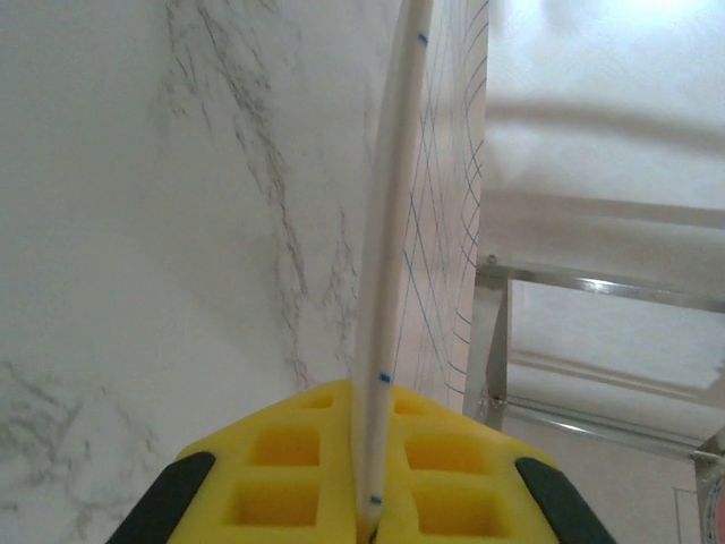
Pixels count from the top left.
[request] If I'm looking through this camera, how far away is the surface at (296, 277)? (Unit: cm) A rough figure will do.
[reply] It's roughly 21 cm from the lens.
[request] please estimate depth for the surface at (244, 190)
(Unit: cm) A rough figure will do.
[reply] The depth is 17 cm.
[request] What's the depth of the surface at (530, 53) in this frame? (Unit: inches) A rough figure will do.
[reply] Estimated at 13 in.
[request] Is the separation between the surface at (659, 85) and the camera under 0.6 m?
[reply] Yes
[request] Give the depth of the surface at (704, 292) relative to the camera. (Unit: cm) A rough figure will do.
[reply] Its depth is about 36 cm.
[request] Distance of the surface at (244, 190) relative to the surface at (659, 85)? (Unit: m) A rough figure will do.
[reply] 0.31 m or so.
